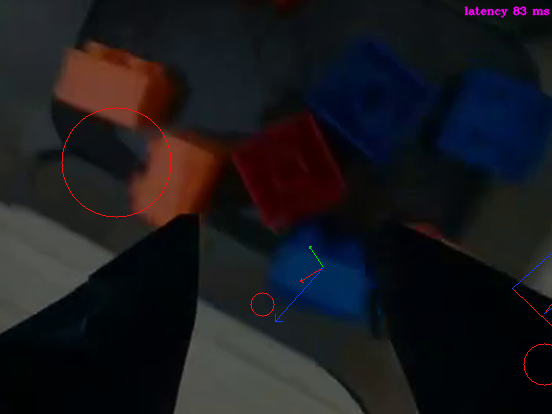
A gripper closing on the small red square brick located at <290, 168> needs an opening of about 3 cm.
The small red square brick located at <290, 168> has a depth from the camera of 18 cm.
